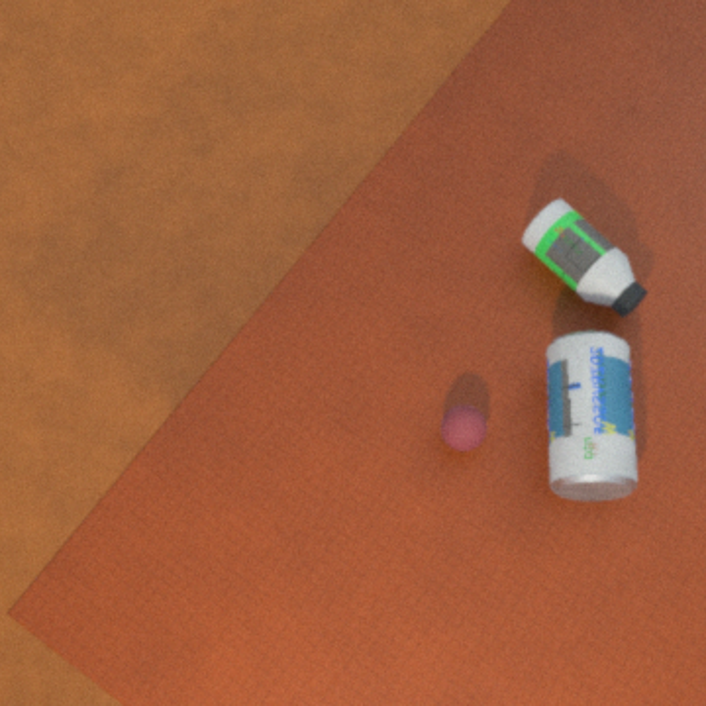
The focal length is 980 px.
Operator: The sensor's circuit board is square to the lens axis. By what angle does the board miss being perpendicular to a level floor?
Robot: Approximately 67°.
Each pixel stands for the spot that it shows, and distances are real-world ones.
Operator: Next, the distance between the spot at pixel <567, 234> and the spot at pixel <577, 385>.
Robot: Approximately 14 centimetres.
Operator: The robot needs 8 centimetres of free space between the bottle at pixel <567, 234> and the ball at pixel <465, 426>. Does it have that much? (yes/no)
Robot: Yes.
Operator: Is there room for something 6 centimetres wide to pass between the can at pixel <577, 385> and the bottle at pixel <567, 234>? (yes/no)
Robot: No.
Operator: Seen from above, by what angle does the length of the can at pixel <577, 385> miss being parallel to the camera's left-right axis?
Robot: Approximately 87°.
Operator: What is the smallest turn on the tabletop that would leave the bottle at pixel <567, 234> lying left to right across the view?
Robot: Approximately 49°.
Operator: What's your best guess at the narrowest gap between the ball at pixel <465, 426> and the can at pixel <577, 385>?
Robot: Approximately 5 centimetres.
